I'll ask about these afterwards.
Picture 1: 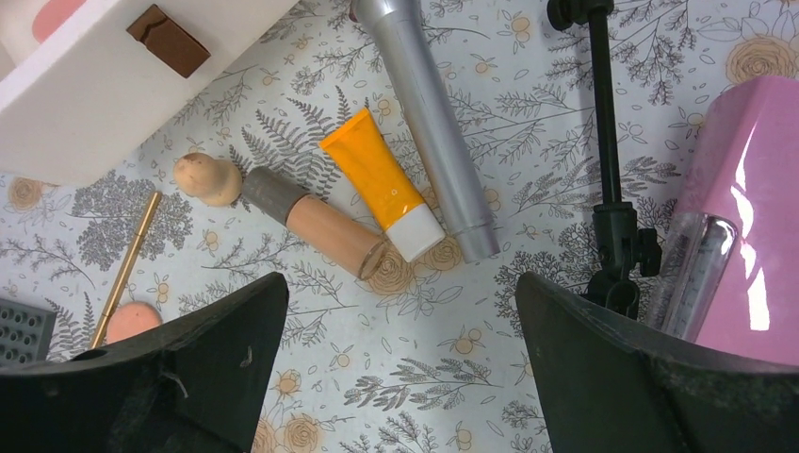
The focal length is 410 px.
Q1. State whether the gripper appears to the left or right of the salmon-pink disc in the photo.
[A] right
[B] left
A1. A

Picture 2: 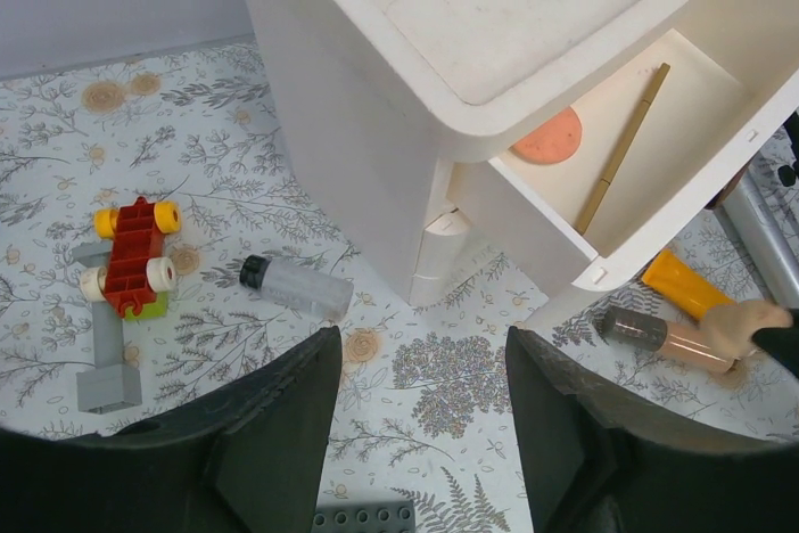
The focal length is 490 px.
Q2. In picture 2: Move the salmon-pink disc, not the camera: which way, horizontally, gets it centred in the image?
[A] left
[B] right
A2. A

